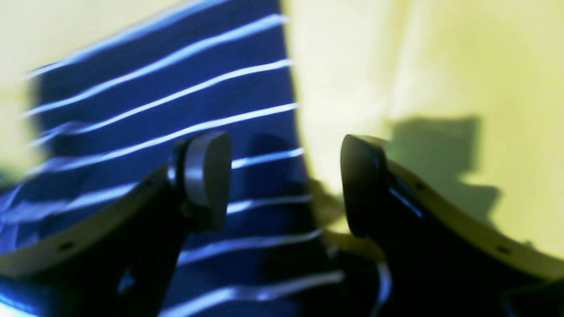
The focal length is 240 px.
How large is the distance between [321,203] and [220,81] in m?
0.105

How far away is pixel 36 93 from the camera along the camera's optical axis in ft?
0.634

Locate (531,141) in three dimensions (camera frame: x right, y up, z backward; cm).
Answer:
(13.7, 1.0, -13.1)

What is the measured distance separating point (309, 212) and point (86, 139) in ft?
0.584

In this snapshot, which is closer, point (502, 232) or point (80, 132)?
point (502, 232)

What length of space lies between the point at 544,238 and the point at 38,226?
35.1 centimetres

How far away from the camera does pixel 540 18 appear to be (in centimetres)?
13.0

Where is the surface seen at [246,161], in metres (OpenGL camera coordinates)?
(-0.024, -0.002, -0.159)

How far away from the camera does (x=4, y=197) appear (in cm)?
20.2

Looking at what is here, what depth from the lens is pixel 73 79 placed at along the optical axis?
18.6 cm

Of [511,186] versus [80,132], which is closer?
[511,186]

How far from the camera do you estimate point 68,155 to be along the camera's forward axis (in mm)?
188

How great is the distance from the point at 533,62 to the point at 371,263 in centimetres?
14.3

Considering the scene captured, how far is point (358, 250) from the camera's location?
145 millimetres

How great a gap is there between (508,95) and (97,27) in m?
0.278

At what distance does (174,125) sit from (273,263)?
4.54 inches

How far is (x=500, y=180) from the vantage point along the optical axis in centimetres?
13.4

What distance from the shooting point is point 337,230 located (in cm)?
15.0

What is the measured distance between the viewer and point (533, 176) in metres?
0.131

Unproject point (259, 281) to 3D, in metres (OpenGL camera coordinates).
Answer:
(-0.015, -0.078, -0.152)
